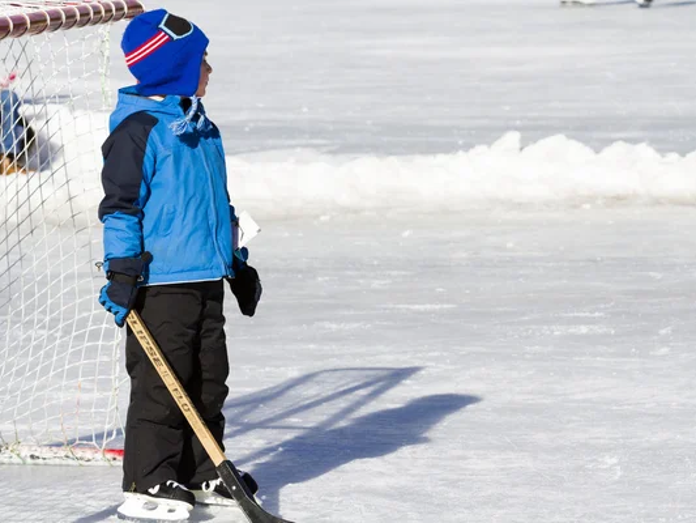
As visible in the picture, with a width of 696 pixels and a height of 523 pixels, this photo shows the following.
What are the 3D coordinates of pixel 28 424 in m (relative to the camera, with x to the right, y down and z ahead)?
(-0.94, 0.48, 8.91)

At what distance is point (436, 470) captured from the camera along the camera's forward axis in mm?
7894

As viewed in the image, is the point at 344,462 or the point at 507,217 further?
the point at 507,217

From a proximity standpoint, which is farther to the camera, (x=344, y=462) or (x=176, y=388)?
(x=344, y=462)

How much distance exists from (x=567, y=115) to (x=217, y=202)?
17666 mm

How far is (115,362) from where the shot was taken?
8.77 m

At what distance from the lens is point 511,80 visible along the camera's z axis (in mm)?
29280

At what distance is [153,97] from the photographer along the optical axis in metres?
6.90

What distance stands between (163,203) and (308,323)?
4903mm

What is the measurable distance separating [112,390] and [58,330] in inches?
102

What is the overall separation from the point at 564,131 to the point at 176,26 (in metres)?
16.0

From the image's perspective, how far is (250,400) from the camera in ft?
31.1

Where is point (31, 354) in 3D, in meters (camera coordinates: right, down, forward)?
(-1.08, 0.32, 10.38)

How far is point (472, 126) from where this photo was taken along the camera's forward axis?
2322 centimetres

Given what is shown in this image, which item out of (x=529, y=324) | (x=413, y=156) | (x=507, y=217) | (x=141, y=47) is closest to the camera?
(x=141, y=47)

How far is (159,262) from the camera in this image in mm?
6770

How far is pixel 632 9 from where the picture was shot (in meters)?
47.1

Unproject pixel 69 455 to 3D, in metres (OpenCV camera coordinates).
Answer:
(-0.75, 0.52, 8.15)

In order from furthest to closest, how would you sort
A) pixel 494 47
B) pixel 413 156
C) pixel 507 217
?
1. pixel 494 47
2. pixel 413 156
3. pixel 507 217

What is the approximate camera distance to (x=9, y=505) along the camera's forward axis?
7.40 meters

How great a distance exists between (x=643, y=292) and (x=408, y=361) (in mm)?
2229

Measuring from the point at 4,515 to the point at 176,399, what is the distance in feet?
2.31

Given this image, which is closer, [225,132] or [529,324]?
[529,324]
